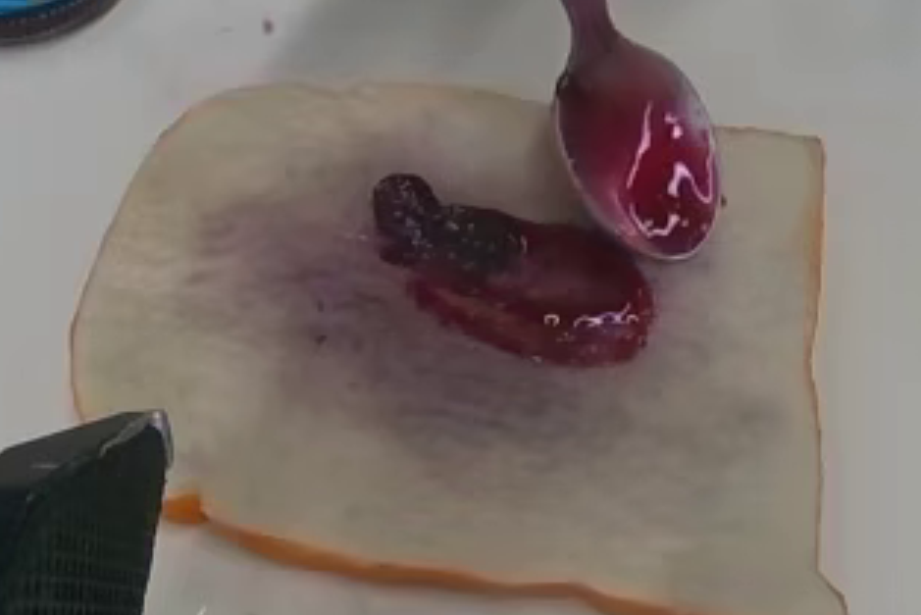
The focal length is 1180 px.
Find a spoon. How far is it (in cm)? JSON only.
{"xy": [598, 13], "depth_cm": 19.6}
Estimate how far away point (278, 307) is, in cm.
20.9
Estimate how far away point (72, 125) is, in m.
0.250
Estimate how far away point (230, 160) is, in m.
0.229
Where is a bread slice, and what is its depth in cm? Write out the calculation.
Pixel: (475, 351)
Edge pixels: (79, 295), (816, 399)
Size in the image = sqrt((816 - 79)^2 + (399 - 295)^2) = 744 px
True size ≈ 13.3 cm
Depth = focal length * true size / size in the image = 1180 * 13.3 / 744 = 21.1 cm
